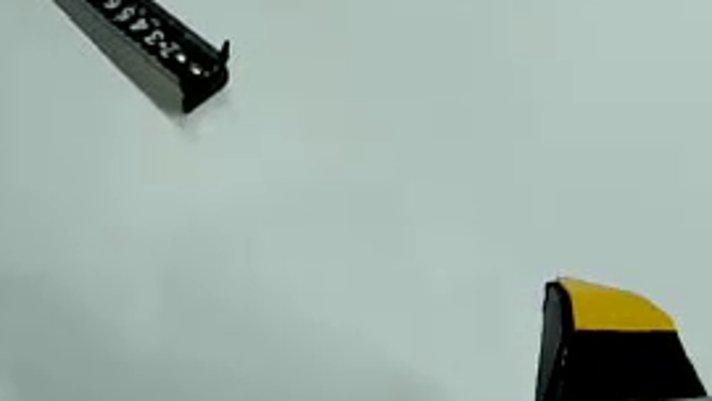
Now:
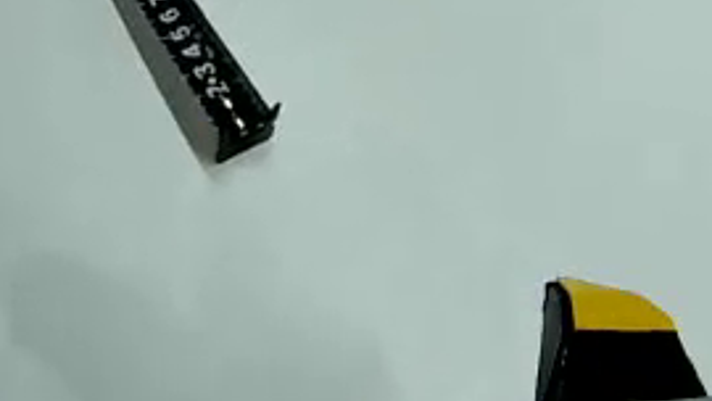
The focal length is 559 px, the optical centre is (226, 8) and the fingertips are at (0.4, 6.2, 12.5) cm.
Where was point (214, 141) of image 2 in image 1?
[178, 93]
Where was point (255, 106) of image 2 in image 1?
[206, 53]
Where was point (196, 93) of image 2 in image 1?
[152, 57]
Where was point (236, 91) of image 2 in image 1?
[186, 46]
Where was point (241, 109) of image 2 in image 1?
[194, 59]
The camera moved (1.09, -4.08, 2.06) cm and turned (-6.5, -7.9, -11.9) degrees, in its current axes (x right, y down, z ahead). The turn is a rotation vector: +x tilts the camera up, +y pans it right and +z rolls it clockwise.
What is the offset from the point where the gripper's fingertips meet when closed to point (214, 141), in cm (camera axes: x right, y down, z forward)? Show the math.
Match in image 1: (178, 93)
Lens distortion: small
Without the rotation = (178, 93) rotated by (6.5, 7.9, 11.9) degrees = (245, 25)
Shift in y = 25 - 141 = -116 px
Pixels from centre = 25 - 8 = 17 px
Depth = (focal length * move down - pixels from centre * move ahead) / shift = (559 * (-4.08) - 17 * 2.06) / (-116) = (-2280.72 - 35.02) / (-116) = -2315.74 / (-116) = 20.0 cm
Right of the camera = (x - centre x) * depth / focal length = (214 - 226) * 20.0 / 559 = -0.4 cm
Down from the camera = (y - centre y) * depth / focal length = (141 - 8) * 20.0 / 559 = 4.8 cm
From the fingertips = (right, down, depth) - fingertips = (-0.4, 4.8, 20.0) - (0.4, 6.2, 12.5) = (-0.8, -1.4, 7.5) cm
Between the fingers? no
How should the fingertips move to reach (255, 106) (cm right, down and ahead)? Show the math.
Match in image 1: (206, 53)
Lens distortion: small
Without the rotation = (206, 53) rotated by (6.5, 7.9, 11.9) degrees = (280, -7)
Shift in y = -7 - 106 = -113 px
Pixels from centre = -7 - 8 = -15 px
Depth = (focal length * move down - pixels from centre * move ahead) / shift = (559 * (-4.08) - (-15) * 2.06) / (-113) = (-2280.72 - (-30.9)) / (-113) = -2249.82 / (-113) = 19.9 cm
Right of the camera = (x - centre x) * depth / focal length = (255 - 226) * 19.9 / 559 = 1.0 cm
Down from the camera = (y - centre y) * depth / focal length = (106 - 8) * 19.9 / 559 = 3.5 cm
From the fingertips = (right, down, depth) - fingertips = (1.0, 3.5, 19.9) - (0.4, 6.2, 12.5) = (0.6, -2.7, 7.4) cm
Between the fingers? no
